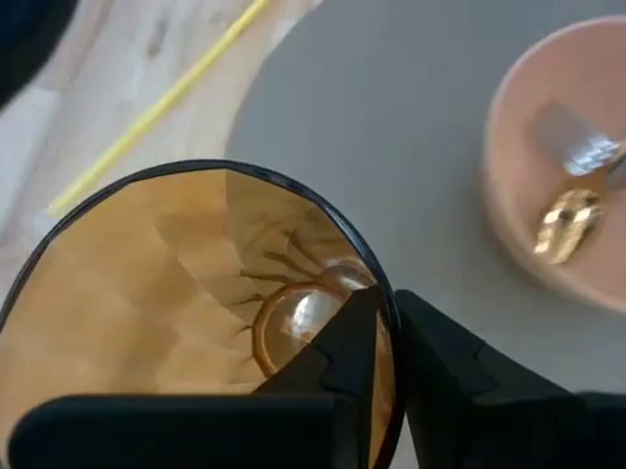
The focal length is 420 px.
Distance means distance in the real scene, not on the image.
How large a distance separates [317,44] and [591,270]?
0.23 m

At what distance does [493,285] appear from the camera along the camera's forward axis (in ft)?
0.80

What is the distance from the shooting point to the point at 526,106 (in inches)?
9.27

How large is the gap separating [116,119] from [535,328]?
0.981ft

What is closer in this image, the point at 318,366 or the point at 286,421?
the point at 286,421

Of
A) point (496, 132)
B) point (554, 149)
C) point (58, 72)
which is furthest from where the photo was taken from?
point (58, 72)

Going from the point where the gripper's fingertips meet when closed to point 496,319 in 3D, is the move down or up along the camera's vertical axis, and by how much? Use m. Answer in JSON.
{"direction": "down", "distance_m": 0.030}

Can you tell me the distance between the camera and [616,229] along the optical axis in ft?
0.73

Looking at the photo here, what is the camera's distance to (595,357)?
227mm

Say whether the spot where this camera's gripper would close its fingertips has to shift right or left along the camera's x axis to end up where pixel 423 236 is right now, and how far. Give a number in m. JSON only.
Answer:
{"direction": "right", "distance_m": 0.049}

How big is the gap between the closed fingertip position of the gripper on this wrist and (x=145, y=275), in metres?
0.08

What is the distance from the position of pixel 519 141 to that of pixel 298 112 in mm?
142

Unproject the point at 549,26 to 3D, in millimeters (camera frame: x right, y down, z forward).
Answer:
(167, -147, 284)

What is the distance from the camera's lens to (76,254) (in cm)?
11.8

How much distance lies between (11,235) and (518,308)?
12.47 inches

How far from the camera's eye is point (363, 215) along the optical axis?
10.31 inches

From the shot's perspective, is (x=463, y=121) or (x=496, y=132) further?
(x=463, y=121)

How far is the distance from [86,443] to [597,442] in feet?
0.14

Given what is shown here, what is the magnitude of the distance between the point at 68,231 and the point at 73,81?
9.57 inches

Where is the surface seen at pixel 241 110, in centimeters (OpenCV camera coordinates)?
(-4.7, -8.4, 28.9)

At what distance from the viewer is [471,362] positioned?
0.07 metres

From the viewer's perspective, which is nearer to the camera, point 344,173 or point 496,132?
point 496,132

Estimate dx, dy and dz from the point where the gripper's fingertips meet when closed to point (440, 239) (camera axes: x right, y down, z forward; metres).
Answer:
(0.059, -0.017, 0.145)

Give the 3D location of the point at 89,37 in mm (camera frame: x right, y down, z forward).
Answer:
(-159, -141, 315)

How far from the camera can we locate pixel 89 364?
125mm

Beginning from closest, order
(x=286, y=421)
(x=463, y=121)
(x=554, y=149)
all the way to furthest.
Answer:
(x=286, y=421)
(x=554, y=149)
(x=463, y=121)

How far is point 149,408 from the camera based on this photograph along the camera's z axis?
0.119ft
